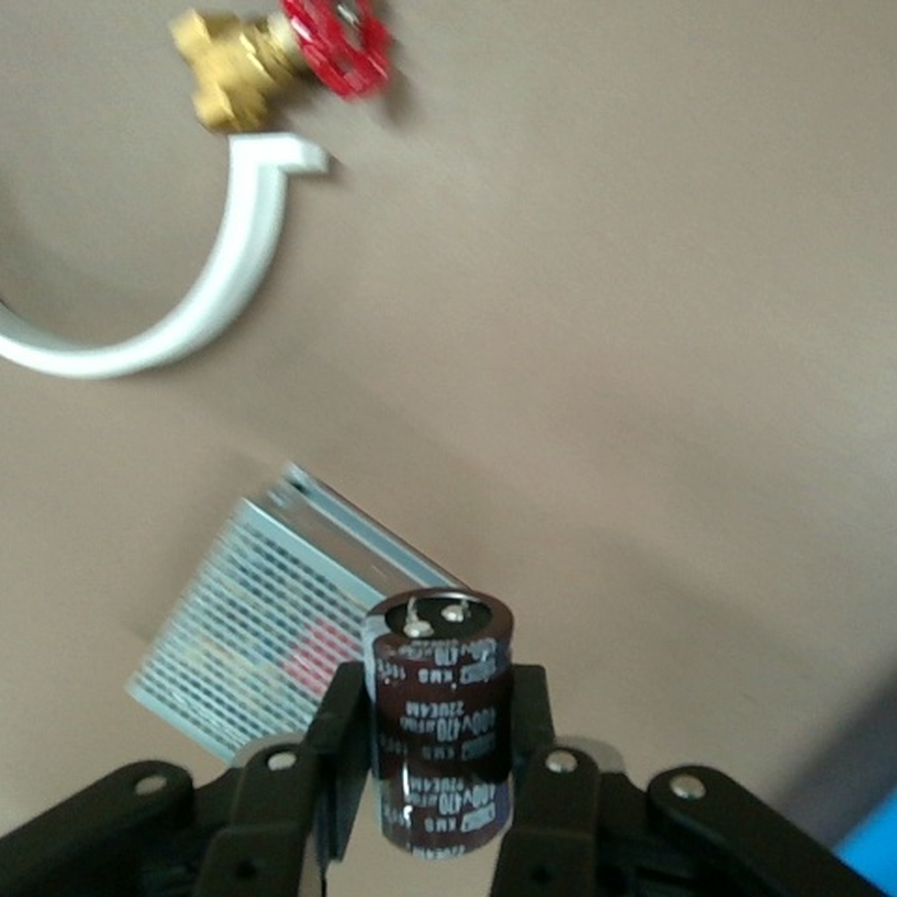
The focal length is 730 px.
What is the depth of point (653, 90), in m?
0.26
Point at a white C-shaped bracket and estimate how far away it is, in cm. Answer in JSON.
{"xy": [264, 159], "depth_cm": 26.1}
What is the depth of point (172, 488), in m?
0.32
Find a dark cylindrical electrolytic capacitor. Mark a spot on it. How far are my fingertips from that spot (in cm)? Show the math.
Where the fingertips would meet: pixel (438, 730), depth: about 16.4 cm
Dark cylindrical electrolytic capacitor: pixel (434, 643), depth: about 13.4 cm
Forward = object depth - fingertip depth = 13.4 - 16.4 = -3.0 cm
Right of the fingertips: about 0.1 cm
Down from the fingertips: about -2.7 cm
Total distance = sqrt(forward^2 + right^2 + down^2) = sqrt((-3.0)^2 + 0.1^2 + (-2.7)^2) = 4.0 cm
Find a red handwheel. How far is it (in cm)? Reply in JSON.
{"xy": [342, 38], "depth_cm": 23.6}
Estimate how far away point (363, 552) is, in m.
0.30
